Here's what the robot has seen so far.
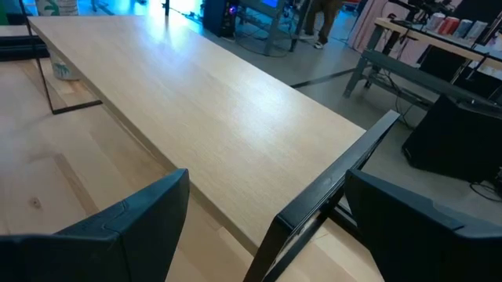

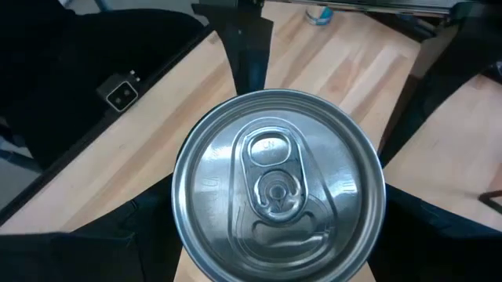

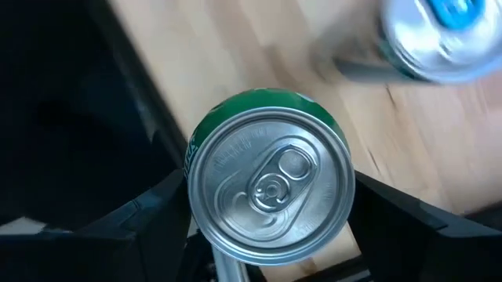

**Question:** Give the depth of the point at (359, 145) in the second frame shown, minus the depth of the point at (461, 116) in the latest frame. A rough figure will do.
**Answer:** -149 mm

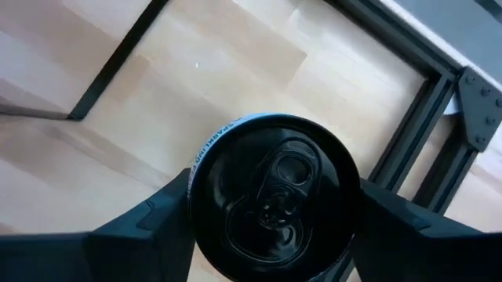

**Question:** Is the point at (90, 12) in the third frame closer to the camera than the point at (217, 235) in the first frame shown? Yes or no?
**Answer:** Yes

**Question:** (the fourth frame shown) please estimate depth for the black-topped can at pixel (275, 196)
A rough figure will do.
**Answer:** 87 mm

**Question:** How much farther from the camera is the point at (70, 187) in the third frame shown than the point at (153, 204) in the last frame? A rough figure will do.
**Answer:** 199 mm

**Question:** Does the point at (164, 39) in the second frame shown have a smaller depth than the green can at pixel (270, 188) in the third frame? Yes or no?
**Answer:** No

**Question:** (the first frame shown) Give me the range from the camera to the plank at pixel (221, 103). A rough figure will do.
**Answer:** 264 mm

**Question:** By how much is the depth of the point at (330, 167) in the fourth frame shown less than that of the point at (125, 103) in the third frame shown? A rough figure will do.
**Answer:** 156 mm

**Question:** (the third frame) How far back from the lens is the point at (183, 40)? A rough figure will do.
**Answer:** 234 mm

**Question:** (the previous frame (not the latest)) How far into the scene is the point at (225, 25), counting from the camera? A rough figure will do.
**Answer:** 227 mm

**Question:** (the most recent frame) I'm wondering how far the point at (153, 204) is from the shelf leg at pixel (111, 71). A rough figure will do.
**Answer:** 194 mm

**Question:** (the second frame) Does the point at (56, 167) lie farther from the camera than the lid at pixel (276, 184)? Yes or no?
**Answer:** Yes

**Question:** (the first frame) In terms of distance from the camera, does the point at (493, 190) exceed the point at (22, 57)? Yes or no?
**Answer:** Yes

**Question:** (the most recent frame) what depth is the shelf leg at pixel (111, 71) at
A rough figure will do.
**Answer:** 222 mm

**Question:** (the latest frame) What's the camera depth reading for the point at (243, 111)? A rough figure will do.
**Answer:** 237 mm

